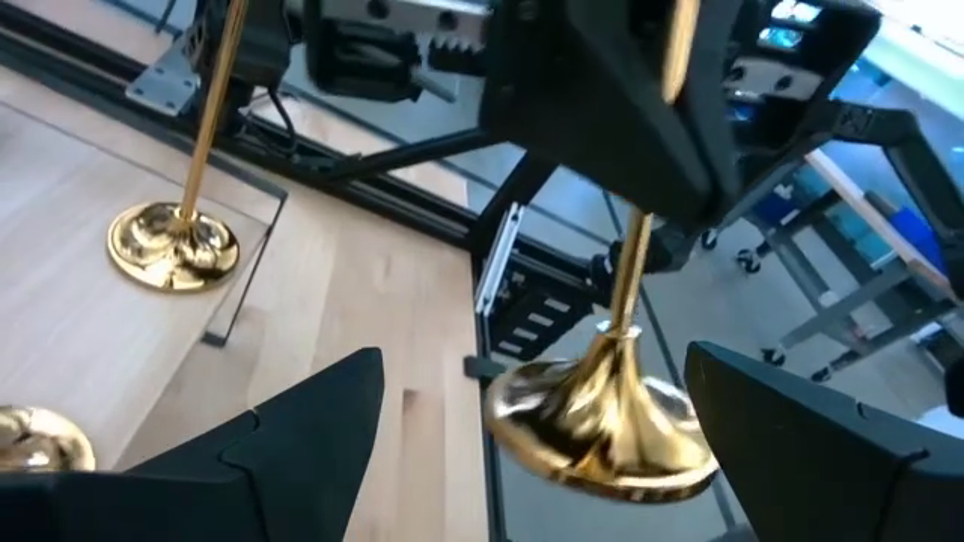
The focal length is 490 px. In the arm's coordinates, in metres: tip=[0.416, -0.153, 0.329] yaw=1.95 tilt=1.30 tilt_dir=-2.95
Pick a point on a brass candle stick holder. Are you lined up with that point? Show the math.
Brass candle stick holder: at (610, 414)
Where the gripper would land, going straight down: below the image
Gap right in the image ~ 0.027 m
Gap up in the image ~ -0.001 m
Image right, in the arm's axes = (cos(yaw), sin(yaw)) = (cos(1.95), sin(1.95)) = (-0.370, 0.929)
Image up, in the arm's axes = (-sin(yaw), cos(yaw)) = (-0.929, -0.370)
Move = gap right * image right + gap up * image up = 0.027 * (-0.370, 0.929) + (-0.001) * (-0.929, -0.370) = (-0.009, 0.025) m
New position = tip + move = (0.416, -0.153) + (-0.009, 0.025) = (0.407, -0.128) m
Length of the move = sqrt((-0.009)**2 + 0.025**2) = 0.027 m
Lined up (within 0.02 m)? 0.027 >= 0.02, so no
